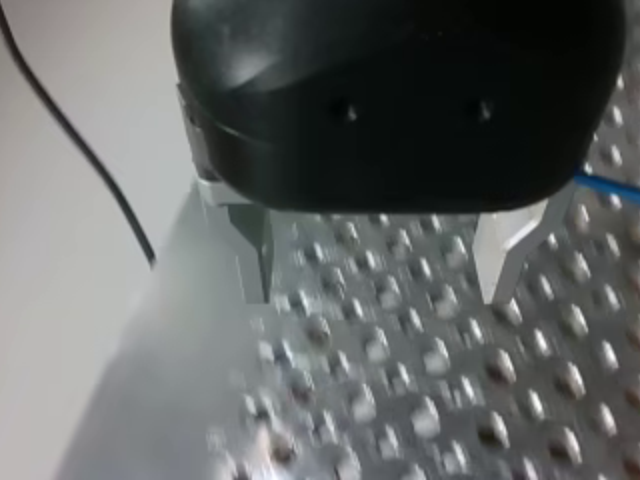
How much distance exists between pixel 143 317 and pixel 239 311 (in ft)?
0.12

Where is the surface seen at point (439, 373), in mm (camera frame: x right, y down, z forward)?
(38, 43, 195)

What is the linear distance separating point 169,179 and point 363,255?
0.345 feet

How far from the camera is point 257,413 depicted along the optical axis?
7.78 inches

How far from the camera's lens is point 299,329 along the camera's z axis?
0.21 m

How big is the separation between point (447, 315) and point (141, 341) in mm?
110

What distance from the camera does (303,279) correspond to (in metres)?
0.22

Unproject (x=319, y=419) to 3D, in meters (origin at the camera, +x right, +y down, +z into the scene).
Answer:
(0.000, 0.057, 0.193)

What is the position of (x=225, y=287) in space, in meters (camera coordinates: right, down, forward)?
(-0.036, 0.018, 0.227)

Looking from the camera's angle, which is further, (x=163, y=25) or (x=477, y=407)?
(x=163, y=25)

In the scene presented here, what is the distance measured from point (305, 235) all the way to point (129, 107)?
0.436 ft

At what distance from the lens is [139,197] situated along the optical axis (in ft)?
0.90

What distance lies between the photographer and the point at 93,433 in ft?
0.67

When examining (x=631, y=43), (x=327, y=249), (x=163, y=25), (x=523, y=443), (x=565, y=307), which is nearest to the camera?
(x=523, y=443)

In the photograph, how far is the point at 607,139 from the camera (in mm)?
233

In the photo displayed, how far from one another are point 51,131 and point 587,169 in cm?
34.4

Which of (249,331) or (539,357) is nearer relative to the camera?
(539,357)

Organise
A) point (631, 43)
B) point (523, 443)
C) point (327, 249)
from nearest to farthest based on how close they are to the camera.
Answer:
point (523, 443)
point (327, 249)
point (631, 43)

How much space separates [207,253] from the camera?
23.8cm

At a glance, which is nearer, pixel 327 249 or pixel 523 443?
pixel 523 443

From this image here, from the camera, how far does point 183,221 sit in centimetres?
24.9

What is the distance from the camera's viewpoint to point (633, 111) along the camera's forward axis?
23.8 cm

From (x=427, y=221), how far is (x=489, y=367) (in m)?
0.06
